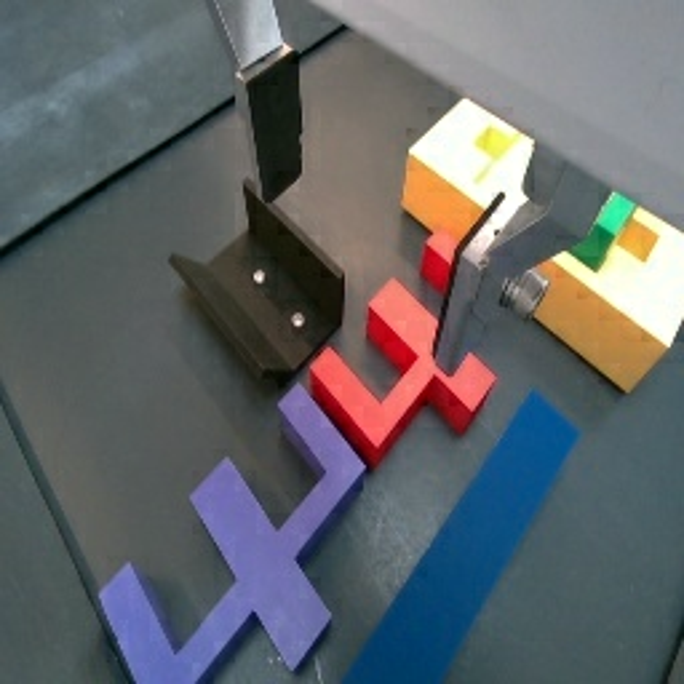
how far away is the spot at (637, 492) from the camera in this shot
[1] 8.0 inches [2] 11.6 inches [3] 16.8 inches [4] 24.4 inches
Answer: 2
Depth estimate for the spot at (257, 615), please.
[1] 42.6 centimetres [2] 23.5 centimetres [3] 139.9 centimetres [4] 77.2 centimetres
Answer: 2
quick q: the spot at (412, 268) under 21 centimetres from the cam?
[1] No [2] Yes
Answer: 1
